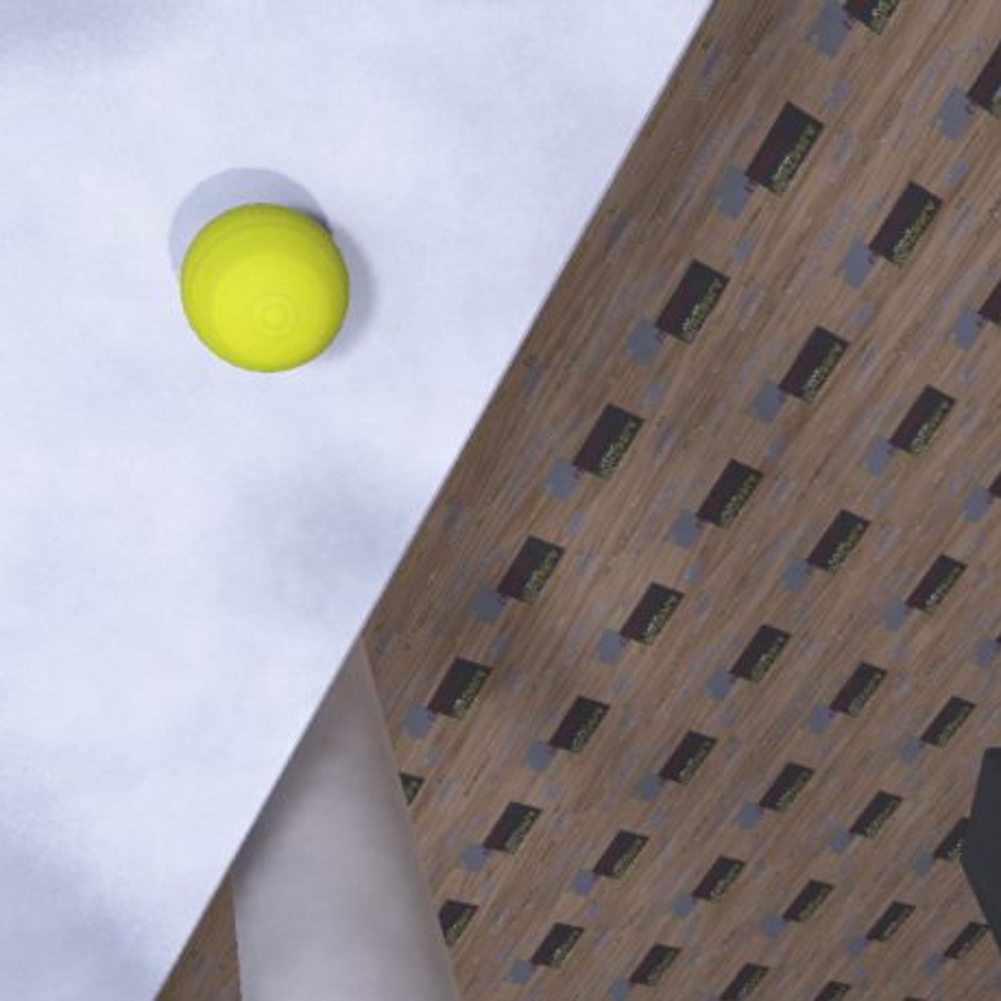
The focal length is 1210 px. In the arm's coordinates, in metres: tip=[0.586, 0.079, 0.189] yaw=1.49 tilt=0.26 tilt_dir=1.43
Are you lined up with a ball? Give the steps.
Ball: pixel (264, 288)
Where the gripper would land: (259, 253)
Offset right in the picture ≈ 0.001 m
Offset up in the picture ≈ -0.007 m
Picture right, in the arm's axes = (cos(yaw), sin(yaw)) = (cos(1.49), sin(1.49)) = (0.081, 0.997)
Picture up, in the arm's axes = (-sin(yaw), cos(yaw)) = (-0.997, 0.081)
Move = offset right · picture right + offset up · picture up = 0.001 · (0.081, 0.997) + (-0.007) · (-0.997, 0.081) = (0.007, 0.000) m
Goal = tip + move = (0.586, 0.079) + (0.007, 0.000) = (0.593, 0.079) m
Length of the move = √(0.007² + 0.000²) = 0.007 m
Lined up (within 0.02 m)? 0.007 < 0.02, so yes
